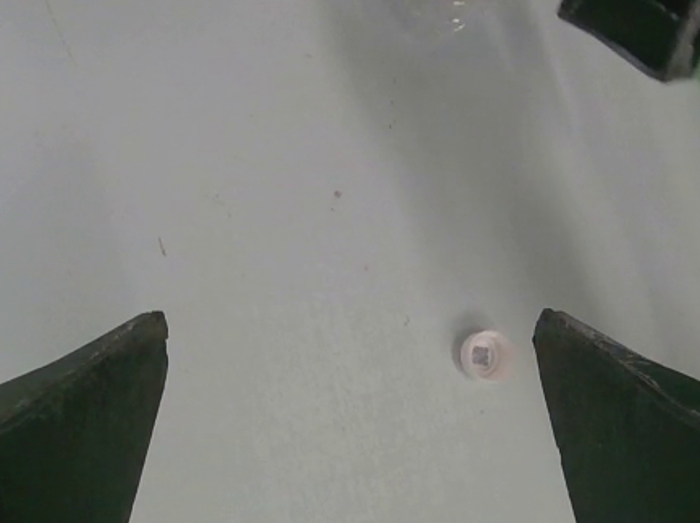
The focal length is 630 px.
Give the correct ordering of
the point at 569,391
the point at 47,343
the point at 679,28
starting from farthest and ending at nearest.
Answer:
the point at 47,343 → the point at 679,28 → the point at 569,391

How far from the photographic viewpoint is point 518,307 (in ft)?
1.313

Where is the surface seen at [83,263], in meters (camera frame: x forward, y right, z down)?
(0.317, -0.134, 0.001)

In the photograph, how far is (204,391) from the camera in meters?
0.327

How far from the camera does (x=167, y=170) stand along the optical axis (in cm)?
33.8

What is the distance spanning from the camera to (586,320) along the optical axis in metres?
0.417

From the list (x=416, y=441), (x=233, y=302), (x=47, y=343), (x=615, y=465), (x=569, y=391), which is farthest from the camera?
(x=416, y=441)

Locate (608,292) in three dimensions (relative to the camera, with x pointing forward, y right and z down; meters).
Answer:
(0.427, 0.176, 0.021)

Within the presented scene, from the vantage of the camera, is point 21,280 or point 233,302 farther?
point 233,302

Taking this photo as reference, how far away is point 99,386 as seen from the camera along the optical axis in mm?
113

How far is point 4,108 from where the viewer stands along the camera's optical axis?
0.315 meters

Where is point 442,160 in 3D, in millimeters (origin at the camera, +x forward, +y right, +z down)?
(397, 58, -64)

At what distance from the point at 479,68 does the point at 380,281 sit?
0.538 ft

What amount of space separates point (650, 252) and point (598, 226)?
0.048 m

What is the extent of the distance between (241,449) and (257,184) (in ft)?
0.469

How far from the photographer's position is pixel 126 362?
12.5 centimetres

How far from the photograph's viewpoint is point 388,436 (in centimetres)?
35.8

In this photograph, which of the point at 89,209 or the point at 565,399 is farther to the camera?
the point at 89,209

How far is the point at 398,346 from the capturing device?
36.8 cm

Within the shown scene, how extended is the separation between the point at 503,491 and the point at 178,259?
23.3 cm

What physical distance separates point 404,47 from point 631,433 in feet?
1.128

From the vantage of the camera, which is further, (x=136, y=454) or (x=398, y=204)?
(x=398, y=204)

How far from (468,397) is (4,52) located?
0.316 m
